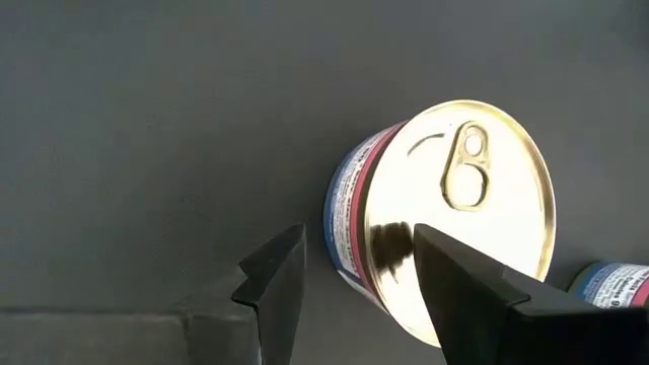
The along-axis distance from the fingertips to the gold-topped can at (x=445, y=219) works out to 0.6cm.
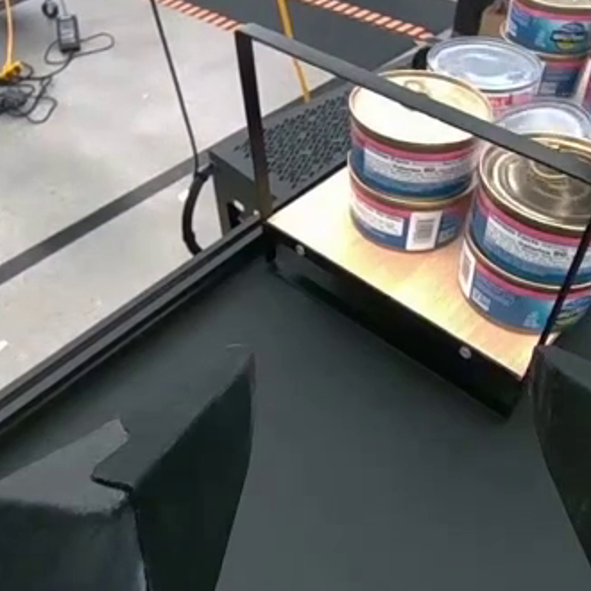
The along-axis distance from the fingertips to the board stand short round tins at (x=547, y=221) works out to 17.1cm.
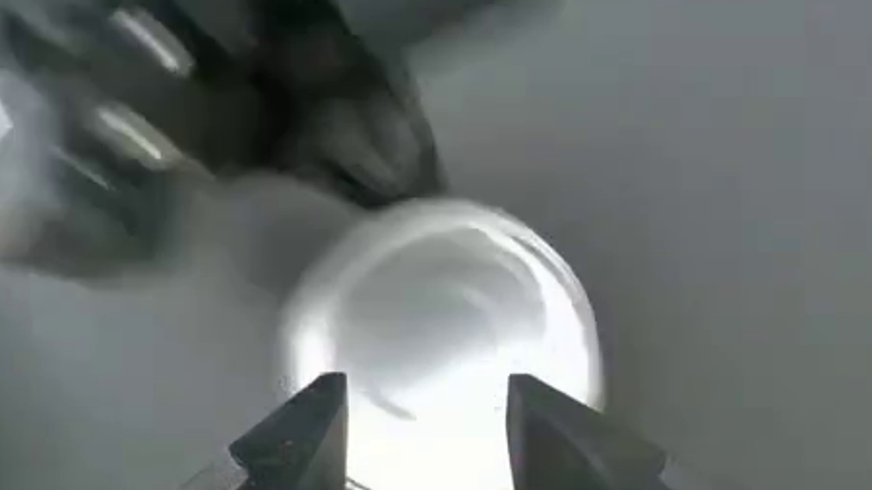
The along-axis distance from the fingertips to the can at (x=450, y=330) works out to 7.7cm.
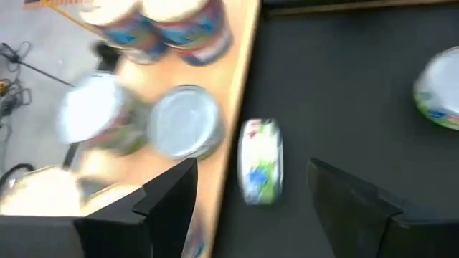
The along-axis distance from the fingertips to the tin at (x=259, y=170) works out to 8.7cm.
